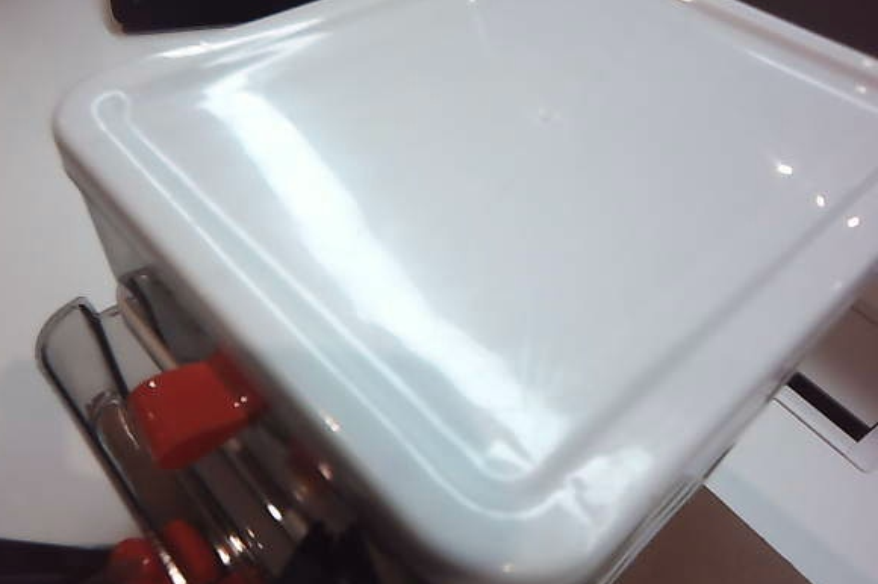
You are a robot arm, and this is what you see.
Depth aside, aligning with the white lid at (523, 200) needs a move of 3.0 cm right and 2.8 cm up.
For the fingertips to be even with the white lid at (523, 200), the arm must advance 5.6 cm.
